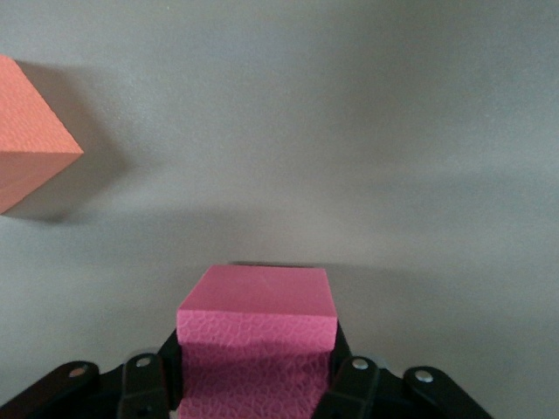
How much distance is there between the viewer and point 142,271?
19.1cm

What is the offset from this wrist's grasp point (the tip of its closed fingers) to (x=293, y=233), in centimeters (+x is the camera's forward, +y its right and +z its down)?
(2.5, 1.7, -5.1)

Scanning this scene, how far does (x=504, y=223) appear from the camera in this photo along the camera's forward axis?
189 mm

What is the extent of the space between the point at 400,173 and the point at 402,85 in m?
0.046

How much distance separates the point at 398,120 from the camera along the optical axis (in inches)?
7.11

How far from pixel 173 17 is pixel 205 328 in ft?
0.505

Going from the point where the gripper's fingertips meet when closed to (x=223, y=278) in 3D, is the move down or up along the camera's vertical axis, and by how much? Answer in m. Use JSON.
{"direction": "up", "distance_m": 0.032}

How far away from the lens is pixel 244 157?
18.3 cm

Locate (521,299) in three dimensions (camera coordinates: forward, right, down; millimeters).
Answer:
(195, 139, 50)

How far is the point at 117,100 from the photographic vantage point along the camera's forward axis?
0.583ft

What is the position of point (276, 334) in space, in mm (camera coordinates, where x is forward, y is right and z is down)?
(120, -2, 43)

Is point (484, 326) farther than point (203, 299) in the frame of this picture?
Yes

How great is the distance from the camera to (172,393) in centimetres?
12.0

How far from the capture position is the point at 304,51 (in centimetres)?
17.5

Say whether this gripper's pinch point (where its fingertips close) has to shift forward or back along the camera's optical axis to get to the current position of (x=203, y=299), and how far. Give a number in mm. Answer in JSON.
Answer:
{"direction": "back", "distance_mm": 35}

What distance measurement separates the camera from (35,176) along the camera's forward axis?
0.168 meters

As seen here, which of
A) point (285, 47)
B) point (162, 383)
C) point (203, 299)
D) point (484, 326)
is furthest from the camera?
point (484, 326)

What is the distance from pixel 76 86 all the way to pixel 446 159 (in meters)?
0.201

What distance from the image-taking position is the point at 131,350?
0.198 m

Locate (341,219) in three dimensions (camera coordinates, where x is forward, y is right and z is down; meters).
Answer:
(0.188, 0.033, 0.003)

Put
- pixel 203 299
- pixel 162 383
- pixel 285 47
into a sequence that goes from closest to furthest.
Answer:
pixel 162 383
pixel 203 299
pixel 285 47

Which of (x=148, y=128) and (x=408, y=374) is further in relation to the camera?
(x=148, y=128)

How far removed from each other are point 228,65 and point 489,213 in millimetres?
164

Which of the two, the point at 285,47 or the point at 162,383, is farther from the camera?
the point at 285,47

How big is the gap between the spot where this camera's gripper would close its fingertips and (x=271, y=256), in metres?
0.047

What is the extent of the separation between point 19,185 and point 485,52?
247mm

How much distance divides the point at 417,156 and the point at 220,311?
0.132m
